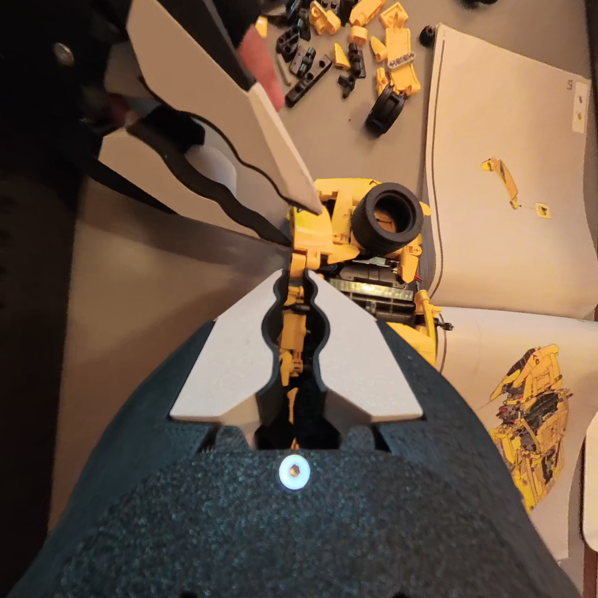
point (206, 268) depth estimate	20 centimetres
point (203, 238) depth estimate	20 centimetres
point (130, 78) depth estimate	10 centimetres
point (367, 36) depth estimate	23 centimetres
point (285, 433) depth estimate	16 centimetres
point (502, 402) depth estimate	23 centimetres
